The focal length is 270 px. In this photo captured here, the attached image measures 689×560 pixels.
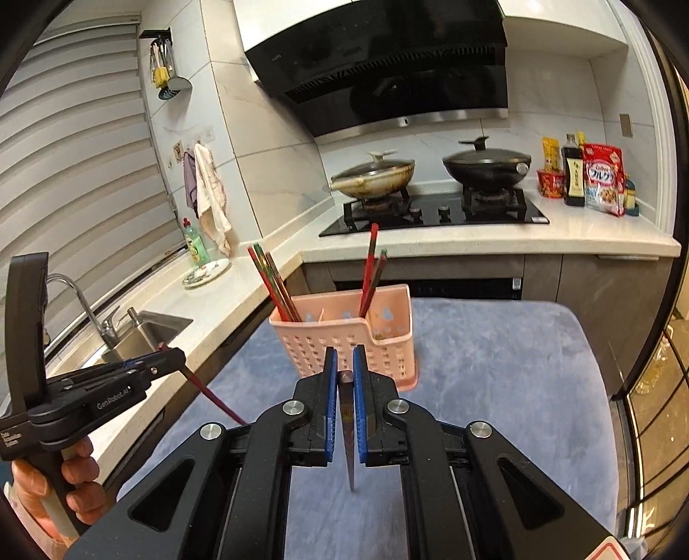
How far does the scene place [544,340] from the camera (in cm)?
36.1

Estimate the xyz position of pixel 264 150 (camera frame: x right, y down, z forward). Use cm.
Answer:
(-30.8, -52.1, 87.2)

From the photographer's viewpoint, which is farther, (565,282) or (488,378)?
(565,282)

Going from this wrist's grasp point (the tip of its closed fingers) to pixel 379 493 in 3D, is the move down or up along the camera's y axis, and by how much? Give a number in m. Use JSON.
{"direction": "down", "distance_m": 0.204}

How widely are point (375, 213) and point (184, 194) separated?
31.53 inches

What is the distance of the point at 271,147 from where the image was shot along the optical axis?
0.91m

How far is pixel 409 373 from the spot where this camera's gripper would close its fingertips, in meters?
0.26

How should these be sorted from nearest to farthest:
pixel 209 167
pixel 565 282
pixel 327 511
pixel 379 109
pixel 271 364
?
pixel 327 511
pixel 271 364
pixel 565 282
pixel 209 167
pixel 379 109

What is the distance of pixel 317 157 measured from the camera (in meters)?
1.21

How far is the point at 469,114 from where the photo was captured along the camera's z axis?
2.739 ft

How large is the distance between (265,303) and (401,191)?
2.288 ft

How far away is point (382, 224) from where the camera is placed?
862 millimetres

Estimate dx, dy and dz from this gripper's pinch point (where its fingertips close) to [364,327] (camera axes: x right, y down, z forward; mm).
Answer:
(21, 8, 186)

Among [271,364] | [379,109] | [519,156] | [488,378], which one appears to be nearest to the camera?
[488,378]

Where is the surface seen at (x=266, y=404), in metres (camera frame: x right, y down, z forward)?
(-0.133, 0.192, 0.403)

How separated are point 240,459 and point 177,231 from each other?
1236 millimetres

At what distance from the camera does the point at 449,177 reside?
1071 millimetres

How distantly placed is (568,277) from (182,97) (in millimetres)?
1432

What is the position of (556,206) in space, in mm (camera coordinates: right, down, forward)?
(749, -296, 699)

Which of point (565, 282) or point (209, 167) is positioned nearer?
point (565, 282)

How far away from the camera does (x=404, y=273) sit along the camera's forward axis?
762 mm

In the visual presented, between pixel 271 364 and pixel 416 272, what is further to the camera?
pixel 416 272

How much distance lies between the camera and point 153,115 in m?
0.75

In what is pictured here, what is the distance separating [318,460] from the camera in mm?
66

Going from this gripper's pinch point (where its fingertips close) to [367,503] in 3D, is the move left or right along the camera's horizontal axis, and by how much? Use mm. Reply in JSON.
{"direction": "right", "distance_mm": 24}

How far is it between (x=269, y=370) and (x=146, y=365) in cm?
35.5

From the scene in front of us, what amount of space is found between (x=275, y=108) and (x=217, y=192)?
17.52 inches
